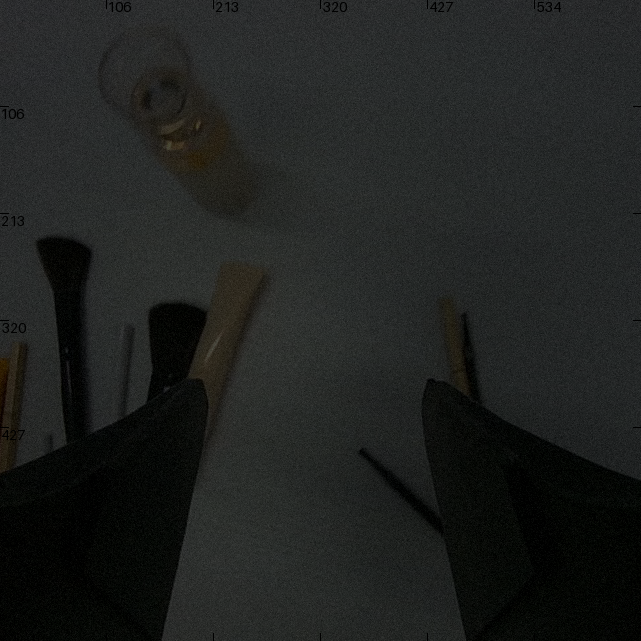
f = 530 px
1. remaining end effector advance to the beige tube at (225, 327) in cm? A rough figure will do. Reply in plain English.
9 cm in the pointing direction.
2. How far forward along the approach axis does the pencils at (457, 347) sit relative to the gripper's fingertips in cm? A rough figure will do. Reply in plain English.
8 cm forward.
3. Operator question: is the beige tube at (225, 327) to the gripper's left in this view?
yes
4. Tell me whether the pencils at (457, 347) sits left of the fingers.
no
